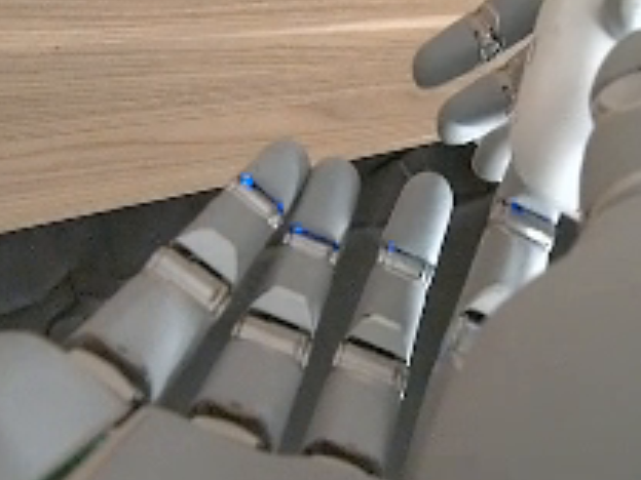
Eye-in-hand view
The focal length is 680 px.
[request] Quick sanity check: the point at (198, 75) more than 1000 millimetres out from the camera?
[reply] No.
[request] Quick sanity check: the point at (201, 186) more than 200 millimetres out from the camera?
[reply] Yes.
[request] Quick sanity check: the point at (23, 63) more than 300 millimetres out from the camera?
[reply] Yes.
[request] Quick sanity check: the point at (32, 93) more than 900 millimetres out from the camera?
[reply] No.
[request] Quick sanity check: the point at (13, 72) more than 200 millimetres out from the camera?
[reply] Yes.
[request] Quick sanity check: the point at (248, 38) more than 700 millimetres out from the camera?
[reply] No.
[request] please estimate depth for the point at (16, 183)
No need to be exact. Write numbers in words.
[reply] Four hundred fifty-two millimetres.
